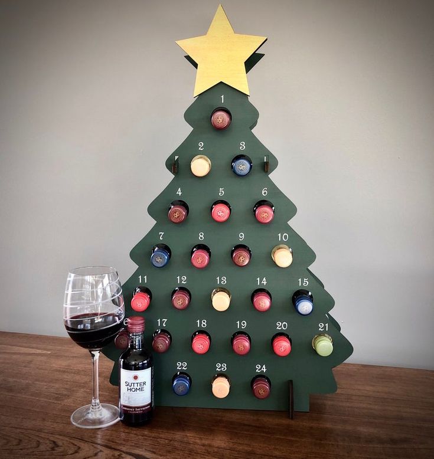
- the wooden christmas tree advent calendar seen at <230, 259> z distance from camera: 109.0cm
- the clear glass stem seen at <95, 385> range from camera: 105.9cm
- Euclidean distance the spot at pixel <279, 373> to the wooden christmas tree advent calendar seen at <230, 259>: 21.3cm
- the wine bottle with label seen at <136, 377> distance from lens: 102.2cm
